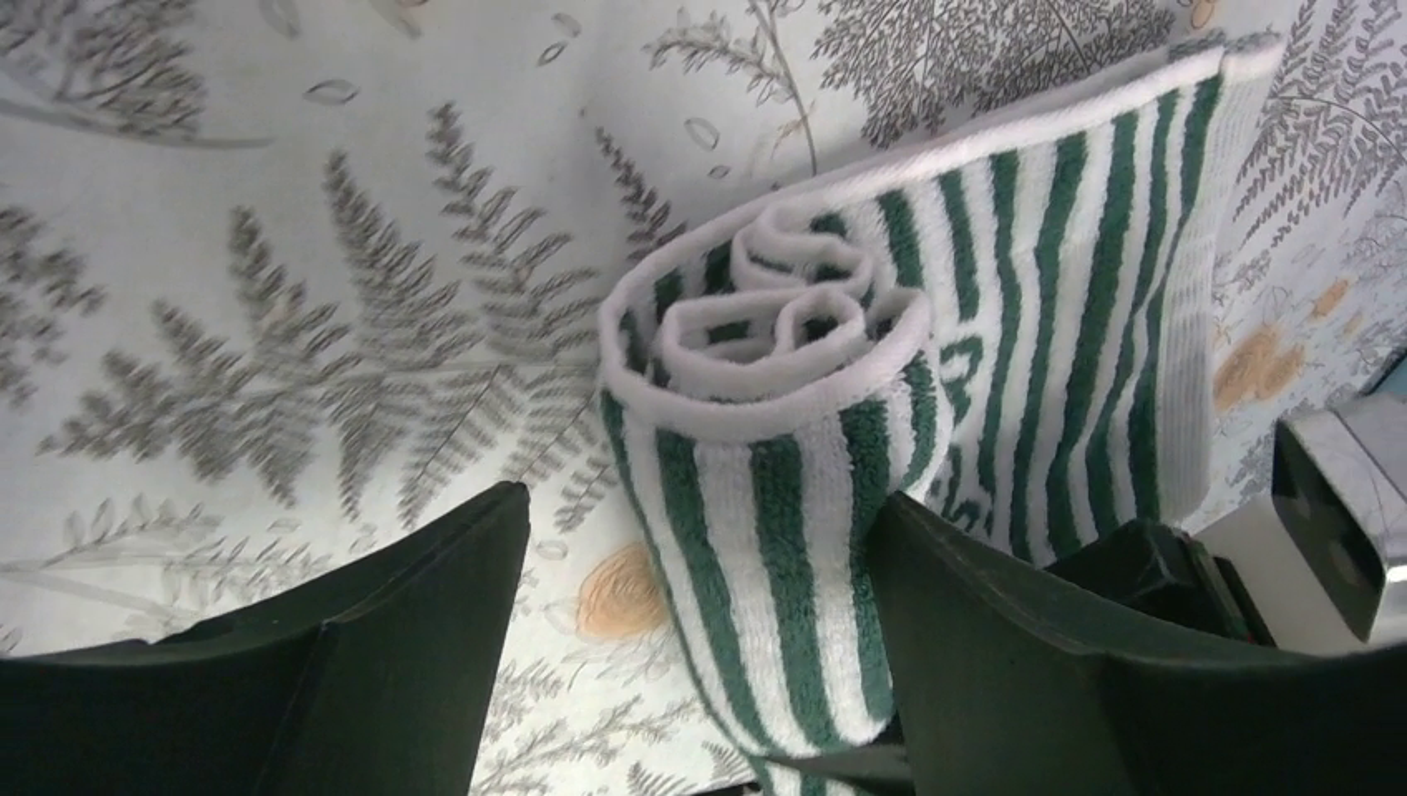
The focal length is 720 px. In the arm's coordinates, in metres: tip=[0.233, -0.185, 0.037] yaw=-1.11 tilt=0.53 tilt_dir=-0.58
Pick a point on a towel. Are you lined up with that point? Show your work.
Towel: at (921, 332)
Where the gripper would land: (694, 498)
Gap right in the picture ≈ 0.039 m
Gap up in the picture ≈ 0.039 m
Picture right, in the arm's axes = (cos(yaw), sin(yaw)) = (cos(-1.11), sin(-1.11)) = (0.445, -0.896)
Picture up, in the arm's axes = (-sin(yaw), cos(yaw)) = (0.896, 0.445)
Move = gap right * picture right + gap up * picture up = 0.039 * (0.445, -0.896) + 0.039 * (0.896, 0.445) = (0.052, -0.018) m
Target = tip + move = (0.233, -0.185) + (0.052, -0.018) = (0.285, -0.203) m
Length of the move = sqrt(0.052^2 + (-0.018)^2) = 0.055 m
Lined up (within 0.02 m)? 0.055 >= 0.02, so no
